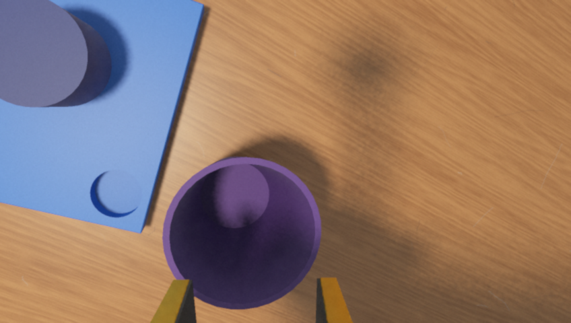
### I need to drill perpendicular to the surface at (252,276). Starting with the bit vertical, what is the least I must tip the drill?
Approximately 82°.

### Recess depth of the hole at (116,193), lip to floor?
Approximately 0.4 inches.

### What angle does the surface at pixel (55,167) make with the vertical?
Approximately 90°.

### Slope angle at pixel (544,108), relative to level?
Approximately 0°.

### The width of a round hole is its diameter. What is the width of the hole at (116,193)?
Approximately 1.2 inches.

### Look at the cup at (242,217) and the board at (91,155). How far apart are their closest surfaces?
Approximately 0.9 inches.

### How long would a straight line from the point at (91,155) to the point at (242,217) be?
Approximately 4.0 inches.

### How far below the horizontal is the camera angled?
Approximately 77°.

